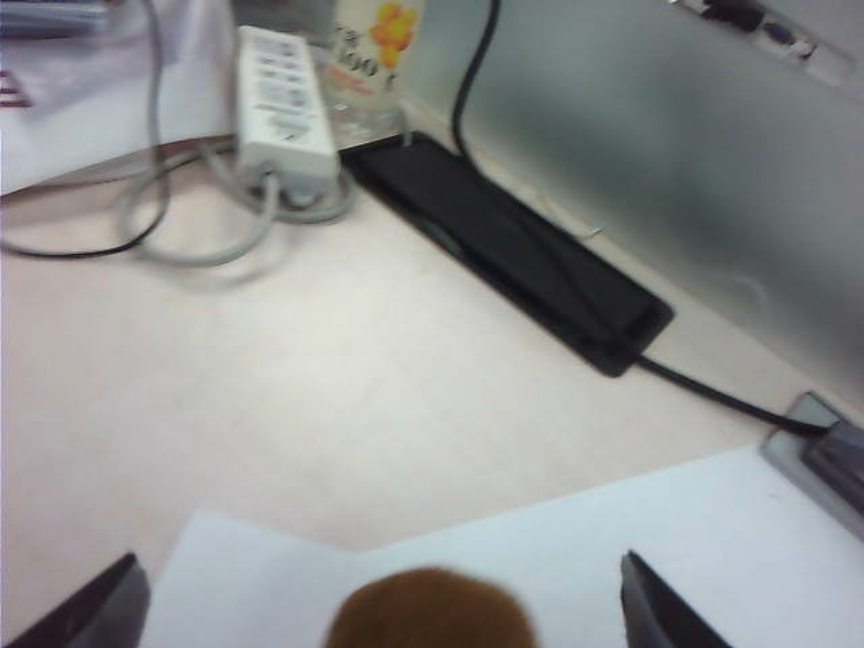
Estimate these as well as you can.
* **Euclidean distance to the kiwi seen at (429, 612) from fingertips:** 6.2cm
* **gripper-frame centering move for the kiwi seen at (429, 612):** right by 0.6cm, then down by 5.5cm
